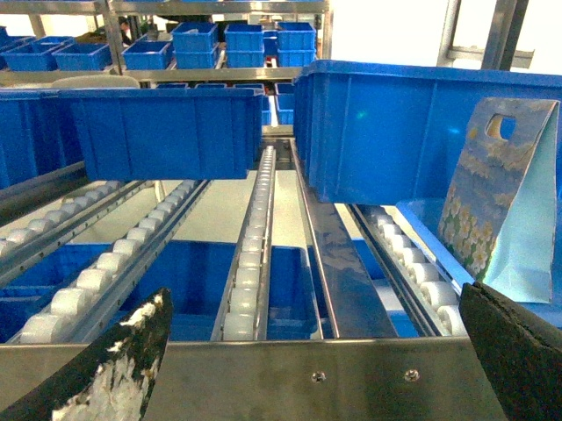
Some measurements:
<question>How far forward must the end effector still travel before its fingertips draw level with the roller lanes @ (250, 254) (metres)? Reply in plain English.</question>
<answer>Measured along the approach axis, the fingertips are short of the roller lanes @ (250, 254) by 0.235 metres.</answer>
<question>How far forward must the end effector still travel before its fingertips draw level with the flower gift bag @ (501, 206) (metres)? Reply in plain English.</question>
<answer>Measured along the approach axis, the fingertips are short of the flower gift bag @ (501, 206) by 0.161 metres.</answer>
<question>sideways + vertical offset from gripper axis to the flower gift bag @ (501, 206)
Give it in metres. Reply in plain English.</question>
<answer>To line the gripper up with the flower gift bag @ (501, 206) in its own frame, it should move 0.153 metres right and 0.059 metres down.</answer>
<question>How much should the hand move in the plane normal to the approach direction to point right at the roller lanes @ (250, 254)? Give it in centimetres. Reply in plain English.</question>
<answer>To center the roller lanes @ (250, 254) on the tool axis, the gripper moves 5.1 centimetres left and 15.8 centimetres down.</answer>
